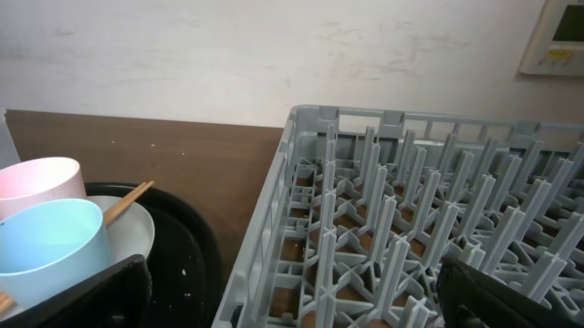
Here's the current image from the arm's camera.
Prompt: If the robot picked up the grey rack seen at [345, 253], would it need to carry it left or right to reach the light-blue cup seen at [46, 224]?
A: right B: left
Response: B

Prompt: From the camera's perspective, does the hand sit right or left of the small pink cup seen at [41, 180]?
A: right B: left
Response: A

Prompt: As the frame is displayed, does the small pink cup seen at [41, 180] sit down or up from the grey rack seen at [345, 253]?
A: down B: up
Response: B

